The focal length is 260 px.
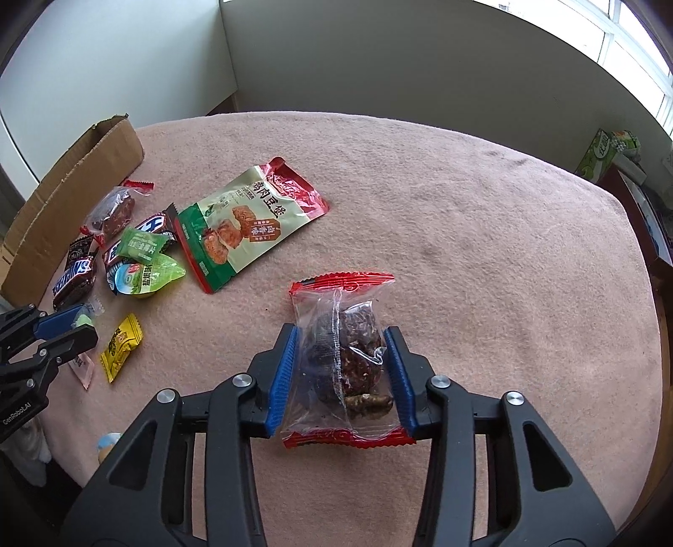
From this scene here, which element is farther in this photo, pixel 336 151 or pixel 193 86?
pixel 193 86

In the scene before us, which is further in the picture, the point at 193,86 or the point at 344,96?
the point at 344,96

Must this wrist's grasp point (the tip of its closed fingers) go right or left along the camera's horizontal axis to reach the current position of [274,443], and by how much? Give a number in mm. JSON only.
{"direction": "left", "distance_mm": 31}

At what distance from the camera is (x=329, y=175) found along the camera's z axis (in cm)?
19.3

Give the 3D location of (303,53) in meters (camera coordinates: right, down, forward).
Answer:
(-0.089, -0.564, 0.514)

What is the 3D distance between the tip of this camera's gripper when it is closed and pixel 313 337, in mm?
22

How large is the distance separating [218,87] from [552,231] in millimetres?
819

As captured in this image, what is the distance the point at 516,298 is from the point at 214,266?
192 mm

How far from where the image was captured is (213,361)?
122mm

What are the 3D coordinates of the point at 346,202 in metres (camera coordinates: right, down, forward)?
(0.007, -0.044, 0.178)

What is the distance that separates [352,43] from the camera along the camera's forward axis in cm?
46.7

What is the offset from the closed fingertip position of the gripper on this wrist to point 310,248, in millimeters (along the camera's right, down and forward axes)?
(-18, -47, 29)

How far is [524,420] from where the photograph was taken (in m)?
0.052

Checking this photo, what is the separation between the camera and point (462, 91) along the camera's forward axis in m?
0.499

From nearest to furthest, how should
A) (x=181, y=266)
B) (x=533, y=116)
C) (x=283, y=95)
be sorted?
(x=181, y=266), (x=533, y=116), (x=283, y=95)

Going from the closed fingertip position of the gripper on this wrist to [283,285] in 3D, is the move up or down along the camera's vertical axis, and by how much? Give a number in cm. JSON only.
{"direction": "up", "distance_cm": 2.5}

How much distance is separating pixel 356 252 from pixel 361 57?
24.53 inches

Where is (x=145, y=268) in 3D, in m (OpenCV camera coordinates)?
(-0.125, 0.002, 0.135)

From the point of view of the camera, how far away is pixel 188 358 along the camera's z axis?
4.78 inches

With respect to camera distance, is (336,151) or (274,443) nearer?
(274,443)

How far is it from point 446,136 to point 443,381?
236 millimetres

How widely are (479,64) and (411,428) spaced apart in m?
0.723

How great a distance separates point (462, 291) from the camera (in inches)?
5.51

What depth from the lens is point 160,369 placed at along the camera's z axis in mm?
117

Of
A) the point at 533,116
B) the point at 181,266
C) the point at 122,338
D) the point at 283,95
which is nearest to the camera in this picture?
the point at 122,338

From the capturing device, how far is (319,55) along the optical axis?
1.682ft

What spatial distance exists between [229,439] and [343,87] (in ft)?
2.471
